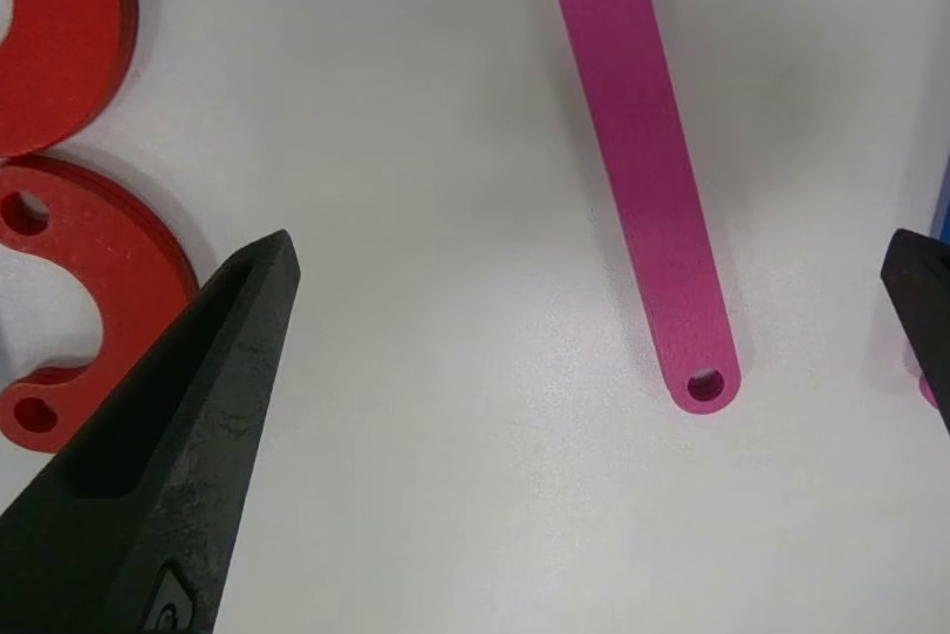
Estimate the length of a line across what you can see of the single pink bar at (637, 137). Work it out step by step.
Physical span: about 1.9 cm
Opposite edges: (598, 149), (682, 125)
Apparent span = sqrt((682 - 598)^2 + (149 - 125)^2) = 87 px
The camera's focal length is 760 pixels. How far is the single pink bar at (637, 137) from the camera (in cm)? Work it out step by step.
Distance from the camera = focal length * physical span / apparent span = 760 * 1.9 / 87 = 16.6 cm
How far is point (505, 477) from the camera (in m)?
0.200
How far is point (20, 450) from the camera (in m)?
0.189
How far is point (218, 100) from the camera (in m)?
0.161
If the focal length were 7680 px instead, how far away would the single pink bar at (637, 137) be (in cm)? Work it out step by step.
Distance from the camera = focal length * physical span / apparent span = 7680 * 1.9 / 87 = 167.7 cm
